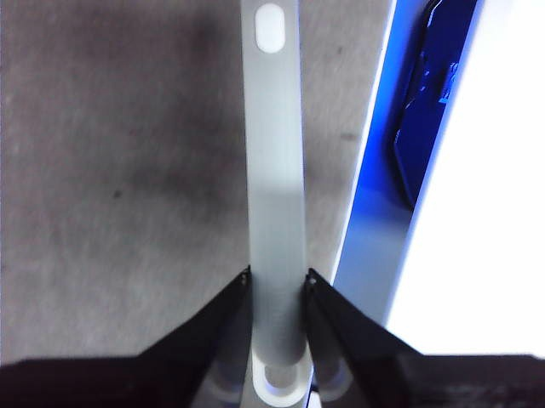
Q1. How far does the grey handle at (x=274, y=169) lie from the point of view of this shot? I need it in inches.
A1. 4.6 in.

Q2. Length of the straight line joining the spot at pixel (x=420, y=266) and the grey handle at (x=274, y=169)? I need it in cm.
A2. 16.7 cm.

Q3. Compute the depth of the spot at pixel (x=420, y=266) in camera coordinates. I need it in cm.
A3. 24.7 cm.

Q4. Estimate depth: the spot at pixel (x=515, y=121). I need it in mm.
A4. 217 mm.

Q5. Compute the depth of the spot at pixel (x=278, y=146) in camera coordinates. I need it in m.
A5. 0.116 m.

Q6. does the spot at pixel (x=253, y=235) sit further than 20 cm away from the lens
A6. No.

